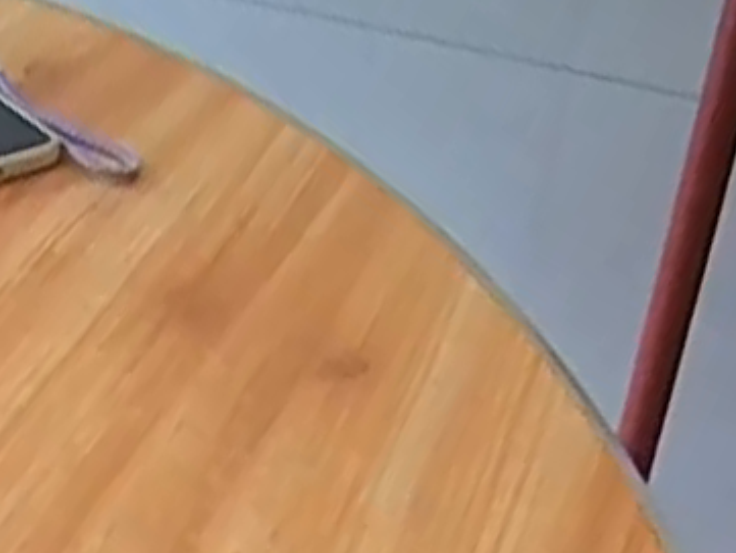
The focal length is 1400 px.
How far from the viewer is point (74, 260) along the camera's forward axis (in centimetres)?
54.4

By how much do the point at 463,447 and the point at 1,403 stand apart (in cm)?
15.7

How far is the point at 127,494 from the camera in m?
0.433

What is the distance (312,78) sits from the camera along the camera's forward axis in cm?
150.1

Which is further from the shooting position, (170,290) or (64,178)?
(64,178)

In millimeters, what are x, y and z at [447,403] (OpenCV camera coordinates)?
(28, 45, 504)

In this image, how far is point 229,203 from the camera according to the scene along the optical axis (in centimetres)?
60.2

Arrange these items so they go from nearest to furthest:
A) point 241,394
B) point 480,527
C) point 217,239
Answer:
point 480,527
point 241,394
point 217,239

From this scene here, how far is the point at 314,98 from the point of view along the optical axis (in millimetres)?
1552

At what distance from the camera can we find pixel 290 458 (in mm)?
464

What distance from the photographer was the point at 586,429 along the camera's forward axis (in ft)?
1.608

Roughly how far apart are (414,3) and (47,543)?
966mm

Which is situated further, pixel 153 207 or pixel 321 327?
pixel 153 207

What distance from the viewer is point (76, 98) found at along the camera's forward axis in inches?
26.54

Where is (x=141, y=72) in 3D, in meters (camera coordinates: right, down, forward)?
(-0.116, -0.105, 0.706)

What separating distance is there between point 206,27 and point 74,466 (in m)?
1.104

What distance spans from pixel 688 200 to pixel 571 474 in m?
0.461

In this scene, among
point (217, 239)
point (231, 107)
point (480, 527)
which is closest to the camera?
point (480, 527)

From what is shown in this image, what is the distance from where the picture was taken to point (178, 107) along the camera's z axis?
67.1cm

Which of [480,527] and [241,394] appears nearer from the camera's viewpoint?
[480,527]

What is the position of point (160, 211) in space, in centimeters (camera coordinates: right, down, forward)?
(-8.8, -2.8, 59.0)

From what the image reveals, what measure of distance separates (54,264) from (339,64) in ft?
3.109

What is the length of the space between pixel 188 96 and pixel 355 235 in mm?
147
